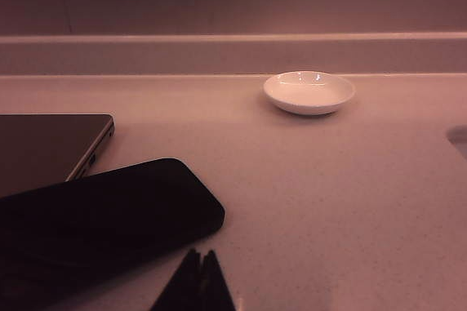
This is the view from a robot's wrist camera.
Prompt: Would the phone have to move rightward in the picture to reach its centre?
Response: Yes.

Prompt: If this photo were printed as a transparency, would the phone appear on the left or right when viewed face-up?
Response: Left.

